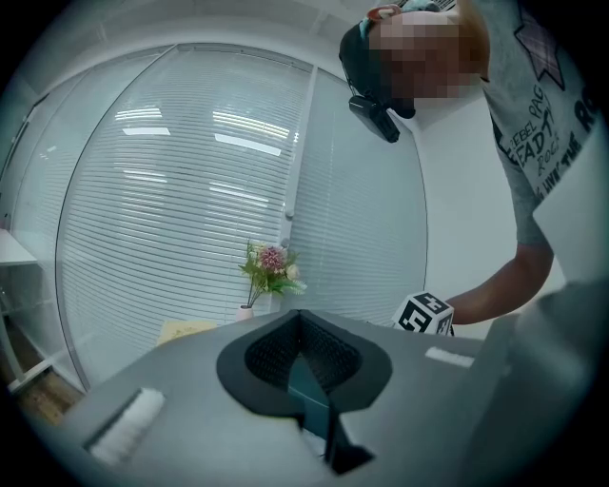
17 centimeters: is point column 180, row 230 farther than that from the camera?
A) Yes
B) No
A)
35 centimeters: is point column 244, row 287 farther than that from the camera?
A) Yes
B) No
A)
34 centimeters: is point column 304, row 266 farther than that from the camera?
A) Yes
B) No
A)
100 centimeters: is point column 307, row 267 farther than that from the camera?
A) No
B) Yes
A)
